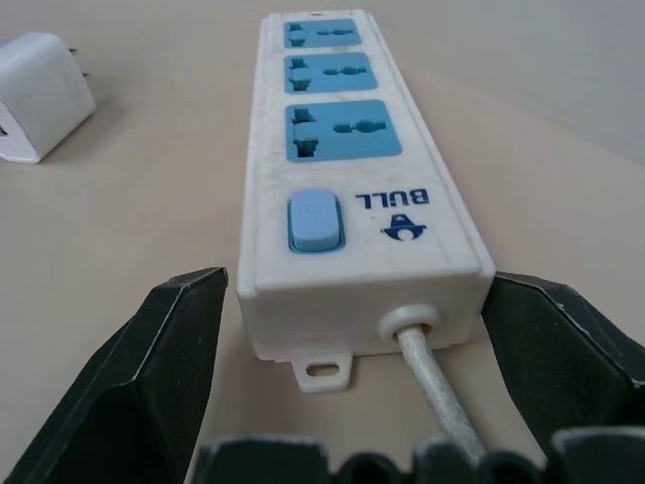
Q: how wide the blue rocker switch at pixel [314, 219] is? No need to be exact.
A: 1 centimetre.
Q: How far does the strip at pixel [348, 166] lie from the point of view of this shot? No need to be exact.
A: 11 centimetres.
